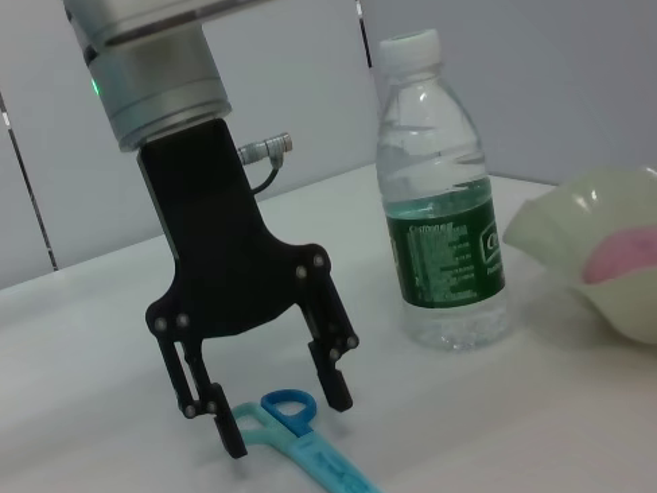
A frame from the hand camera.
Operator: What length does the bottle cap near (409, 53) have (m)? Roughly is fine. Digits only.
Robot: 0.03
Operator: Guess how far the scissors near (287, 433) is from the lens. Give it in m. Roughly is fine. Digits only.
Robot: 0.41
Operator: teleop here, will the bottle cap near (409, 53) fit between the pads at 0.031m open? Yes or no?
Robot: Yes
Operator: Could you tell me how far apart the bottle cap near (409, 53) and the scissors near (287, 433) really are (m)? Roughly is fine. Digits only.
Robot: 0.21
